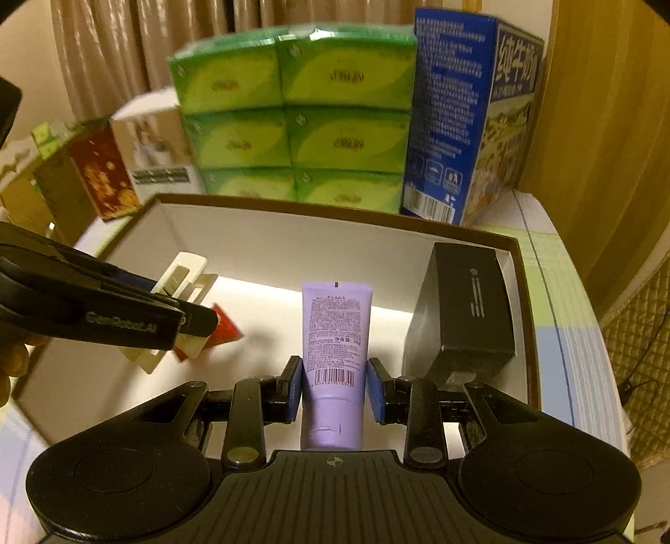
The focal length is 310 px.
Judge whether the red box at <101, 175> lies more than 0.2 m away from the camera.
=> Yep.
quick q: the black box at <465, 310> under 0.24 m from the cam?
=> Yep.
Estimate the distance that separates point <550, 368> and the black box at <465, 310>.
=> 0.194 m.
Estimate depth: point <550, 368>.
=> 0.258 m.
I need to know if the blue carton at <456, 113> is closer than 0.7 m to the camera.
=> Yep.
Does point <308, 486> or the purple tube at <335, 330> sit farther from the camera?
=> The purple tube at <335, 330>.
